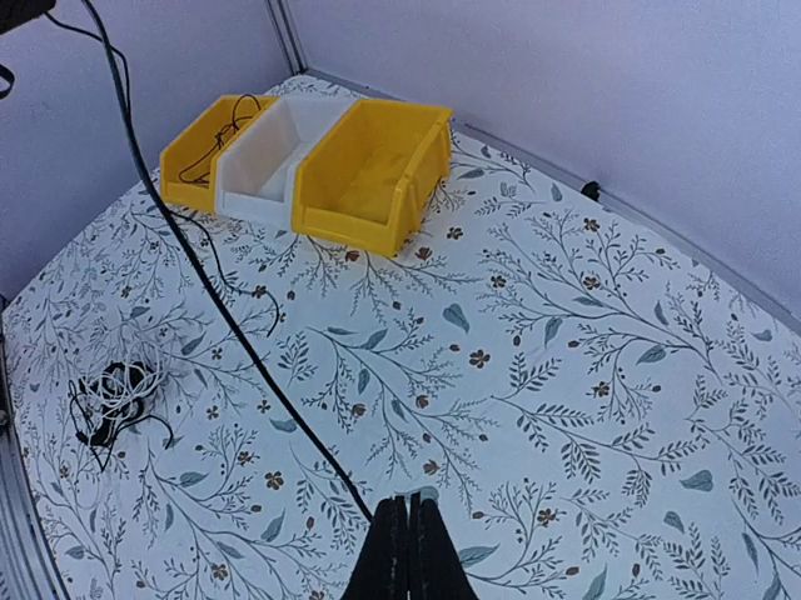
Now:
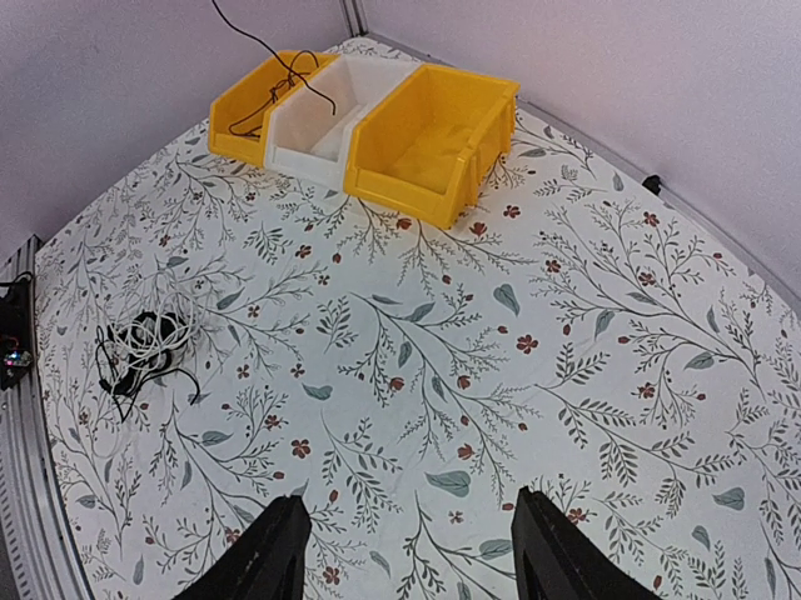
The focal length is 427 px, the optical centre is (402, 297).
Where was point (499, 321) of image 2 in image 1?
[451, 340]
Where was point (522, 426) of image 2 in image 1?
[483, 437]
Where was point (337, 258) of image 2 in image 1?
[291, 295]
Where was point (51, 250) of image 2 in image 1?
[17, 308]
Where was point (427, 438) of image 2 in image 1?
[393, 458]
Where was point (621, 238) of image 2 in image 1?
[563, 246]
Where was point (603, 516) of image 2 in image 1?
[573, 514]
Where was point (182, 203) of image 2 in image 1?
[139, 253]
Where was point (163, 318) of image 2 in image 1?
[131, 367]
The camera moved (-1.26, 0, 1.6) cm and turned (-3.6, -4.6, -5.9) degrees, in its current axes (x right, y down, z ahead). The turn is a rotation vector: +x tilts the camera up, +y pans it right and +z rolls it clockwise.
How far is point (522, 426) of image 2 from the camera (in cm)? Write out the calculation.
In image 1: (483, 437)
Lens distortion: too large to triangulate
Depth by eye ≈ 30.2 cm
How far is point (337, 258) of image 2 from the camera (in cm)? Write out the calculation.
In image 1: (291, 295)
Lens distortion: small
With the camera's turn undone = (291, 295) rotated by (3.6, 4.6, 5.9) degrees = (329, 259)
Parallax in x = 329 - 337 = -8 px, too small to triangulate
Depth by eye ≈ 41.3 cm
